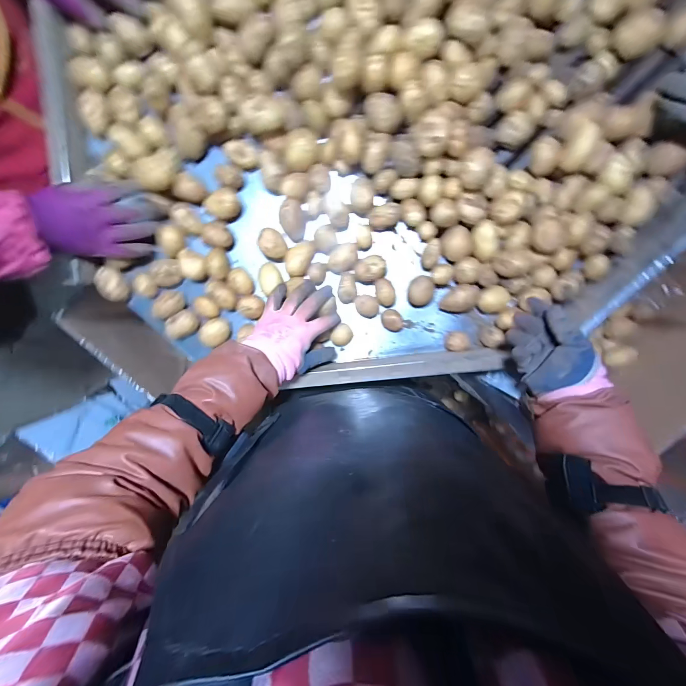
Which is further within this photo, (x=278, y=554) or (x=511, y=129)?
(x=511, y=129)

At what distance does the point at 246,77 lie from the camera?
0.453 m

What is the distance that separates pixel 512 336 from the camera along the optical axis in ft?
1.365

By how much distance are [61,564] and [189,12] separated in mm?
620

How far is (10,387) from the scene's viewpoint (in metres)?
1.376

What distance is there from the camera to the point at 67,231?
0.426 metres

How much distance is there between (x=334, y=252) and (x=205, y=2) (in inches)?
14.27

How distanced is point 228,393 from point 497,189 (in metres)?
0.482

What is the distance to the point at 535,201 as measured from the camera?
0.467 m

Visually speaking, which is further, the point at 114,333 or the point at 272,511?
the point at 114,333

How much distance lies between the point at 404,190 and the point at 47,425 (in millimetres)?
1025

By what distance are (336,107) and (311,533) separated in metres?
0.534

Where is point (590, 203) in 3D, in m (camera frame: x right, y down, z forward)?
(0.374, -0.210, 0.459)

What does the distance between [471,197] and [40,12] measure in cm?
67.3

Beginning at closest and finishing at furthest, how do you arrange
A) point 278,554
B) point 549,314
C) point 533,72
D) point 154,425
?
point 278,554
point 154,425
point 549,314
point 533,72

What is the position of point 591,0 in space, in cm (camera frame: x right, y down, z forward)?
(35.5, -48.9, 43.5)

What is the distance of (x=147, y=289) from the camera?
0.521m

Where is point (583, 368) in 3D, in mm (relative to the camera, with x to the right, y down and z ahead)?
(286, 31, 362)

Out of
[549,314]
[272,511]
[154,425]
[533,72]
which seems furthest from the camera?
[533,72]

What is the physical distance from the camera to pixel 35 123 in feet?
1.561

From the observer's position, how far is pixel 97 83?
45.8 centimetres

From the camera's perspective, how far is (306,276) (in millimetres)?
502
